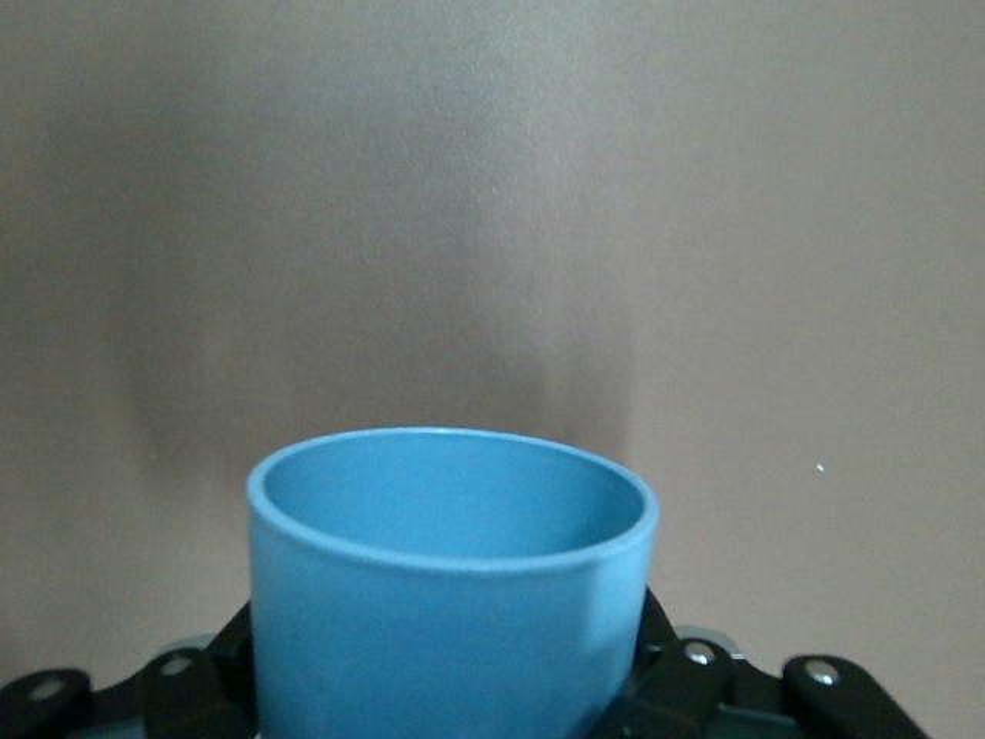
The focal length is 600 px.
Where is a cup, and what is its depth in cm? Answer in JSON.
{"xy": [450, 576], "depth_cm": 8.7}
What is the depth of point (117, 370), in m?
0.171
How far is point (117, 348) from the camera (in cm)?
17.1
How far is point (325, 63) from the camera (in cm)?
18.0
